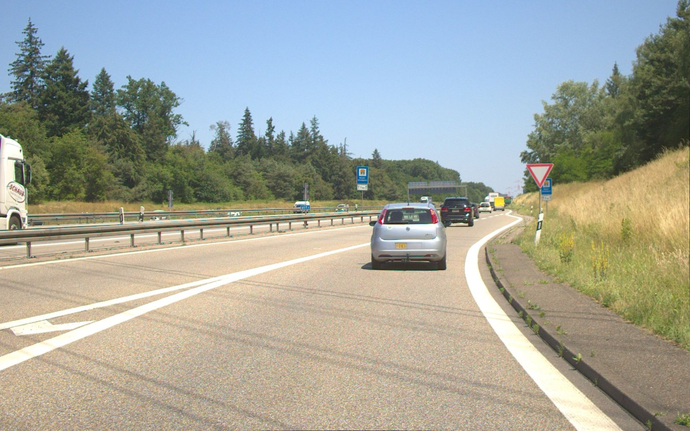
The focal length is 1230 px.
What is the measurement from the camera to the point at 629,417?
891 cm

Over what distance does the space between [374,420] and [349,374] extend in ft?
7.53

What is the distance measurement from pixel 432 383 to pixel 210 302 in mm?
8331

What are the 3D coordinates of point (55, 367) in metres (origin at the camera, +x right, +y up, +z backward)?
(-2.56, -1.39, -10.99)

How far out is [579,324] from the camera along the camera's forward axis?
14.3 metres

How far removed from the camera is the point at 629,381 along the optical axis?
32.6 ft

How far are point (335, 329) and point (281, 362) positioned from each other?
2983 millimetres

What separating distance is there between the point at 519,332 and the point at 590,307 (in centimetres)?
193

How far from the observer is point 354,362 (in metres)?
11.7

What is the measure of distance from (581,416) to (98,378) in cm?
409

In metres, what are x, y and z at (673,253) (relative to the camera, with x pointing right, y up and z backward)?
(5.64, -0.71, -21.00)

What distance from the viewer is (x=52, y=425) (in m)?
8.16

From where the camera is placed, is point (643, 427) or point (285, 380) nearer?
point (643, 427)

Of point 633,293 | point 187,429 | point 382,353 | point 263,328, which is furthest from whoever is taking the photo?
point 633,293

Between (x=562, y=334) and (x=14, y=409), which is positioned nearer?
(x=14, y=409)

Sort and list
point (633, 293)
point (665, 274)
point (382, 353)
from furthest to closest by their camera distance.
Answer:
point (665, 274), point (633, 293), point (382, 353)

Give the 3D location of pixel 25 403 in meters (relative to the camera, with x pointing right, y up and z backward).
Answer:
(-2.31, -1.40, -8.98)

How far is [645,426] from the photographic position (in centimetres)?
851

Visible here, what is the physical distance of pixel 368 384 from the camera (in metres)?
10.3

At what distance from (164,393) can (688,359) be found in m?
4.67

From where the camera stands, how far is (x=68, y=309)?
55.7ft

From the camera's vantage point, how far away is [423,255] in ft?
84.2

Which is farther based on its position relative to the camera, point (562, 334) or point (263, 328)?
point (263, 328)
